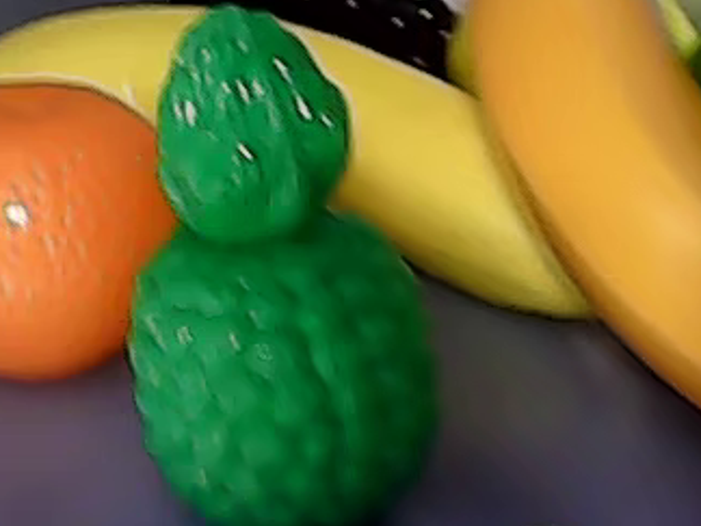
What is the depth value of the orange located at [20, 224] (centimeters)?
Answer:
Approx. 22.2 cm.
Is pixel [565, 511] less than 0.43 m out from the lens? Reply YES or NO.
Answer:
YES.
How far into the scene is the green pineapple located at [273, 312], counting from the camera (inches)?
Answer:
Approx. 7.1 in.
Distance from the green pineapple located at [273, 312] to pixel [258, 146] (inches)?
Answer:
Approx. 0.8 in.
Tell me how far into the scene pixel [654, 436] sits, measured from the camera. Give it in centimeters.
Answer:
Approx. 22.8 cm.
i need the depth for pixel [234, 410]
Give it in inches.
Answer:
Approx. 7.1 in.
